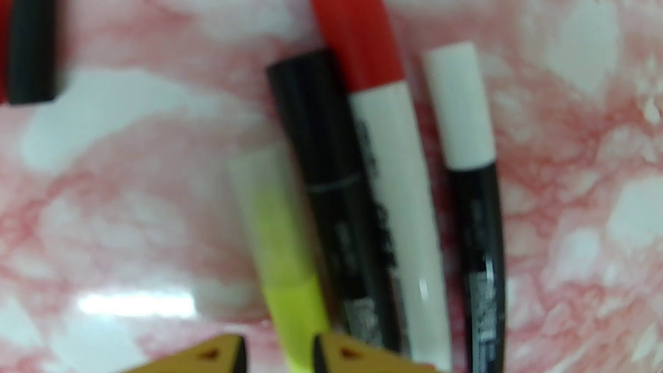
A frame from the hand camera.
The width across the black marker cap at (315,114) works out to 1.6 centimetres.
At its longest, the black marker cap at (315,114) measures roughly 3.0 centimetres.
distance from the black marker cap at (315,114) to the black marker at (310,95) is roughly 0.4 centimetres
